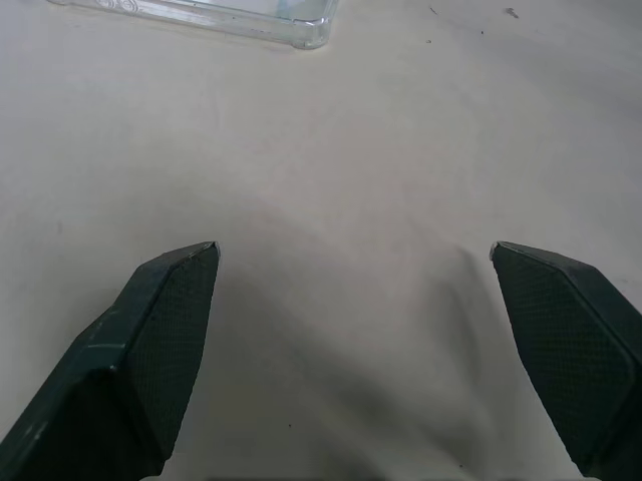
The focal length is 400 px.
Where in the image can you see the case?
[216, 13]

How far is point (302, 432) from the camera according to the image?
91 mm

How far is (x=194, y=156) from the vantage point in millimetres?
126

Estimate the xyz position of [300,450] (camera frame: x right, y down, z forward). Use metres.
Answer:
(-0.005, 0.047, 0.089)

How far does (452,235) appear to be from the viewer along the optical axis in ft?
0.395

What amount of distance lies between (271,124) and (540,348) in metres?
0.104

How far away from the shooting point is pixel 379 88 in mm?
148

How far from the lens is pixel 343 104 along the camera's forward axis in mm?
143

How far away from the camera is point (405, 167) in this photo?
0.132 metres

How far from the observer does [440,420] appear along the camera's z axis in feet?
0.310

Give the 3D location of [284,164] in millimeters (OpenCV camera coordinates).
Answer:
(-12, -25, 128)

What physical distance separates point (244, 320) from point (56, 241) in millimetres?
57

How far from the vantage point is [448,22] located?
173 mm

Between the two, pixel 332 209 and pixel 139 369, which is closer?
pixel 139 369

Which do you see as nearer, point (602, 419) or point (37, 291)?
point (602, 419)

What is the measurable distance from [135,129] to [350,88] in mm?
77

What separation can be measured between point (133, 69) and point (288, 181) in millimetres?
73

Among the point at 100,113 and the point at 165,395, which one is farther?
the point at 100,113
